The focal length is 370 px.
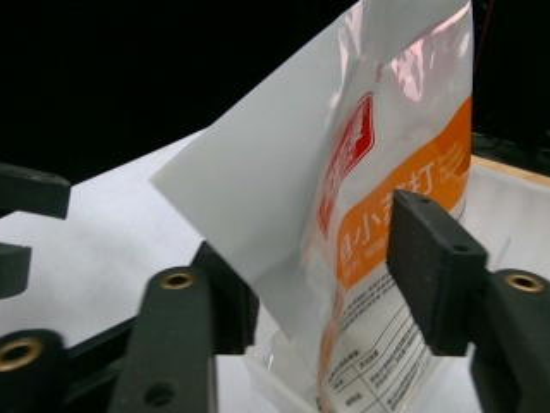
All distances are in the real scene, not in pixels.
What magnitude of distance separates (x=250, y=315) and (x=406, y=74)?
0.073m

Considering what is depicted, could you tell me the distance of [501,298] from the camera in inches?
2.47

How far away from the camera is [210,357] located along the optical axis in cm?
5.6

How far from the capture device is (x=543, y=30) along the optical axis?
49.13 inches

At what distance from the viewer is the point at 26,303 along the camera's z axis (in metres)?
0.267

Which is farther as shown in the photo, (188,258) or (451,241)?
(188,258)

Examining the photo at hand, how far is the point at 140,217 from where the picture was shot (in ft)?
1.112

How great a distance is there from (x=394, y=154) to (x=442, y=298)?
46 mm

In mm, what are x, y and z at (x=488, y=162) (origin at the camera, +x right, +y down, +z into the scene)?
(235, -48, 396)

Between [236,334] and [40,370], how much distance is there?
0.116 ft

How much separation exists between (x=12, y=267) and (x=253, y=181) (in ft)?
0.410

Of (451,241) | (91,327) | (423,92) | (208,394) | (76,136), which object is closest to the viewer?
(208,394)

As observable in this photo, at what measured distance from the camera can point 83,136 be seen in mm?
896

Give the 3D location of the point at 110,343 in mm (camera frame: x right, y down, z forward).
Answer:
(-30, 25, 69)

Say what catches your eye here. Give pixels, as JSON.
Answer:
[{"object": "bag", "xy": [361, 197]}]

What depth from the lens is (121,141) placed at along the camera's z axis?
3.169 feet

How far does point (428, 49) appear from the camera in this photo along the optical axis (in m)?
0.100

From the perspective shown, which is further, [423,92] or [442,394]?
[442,394]
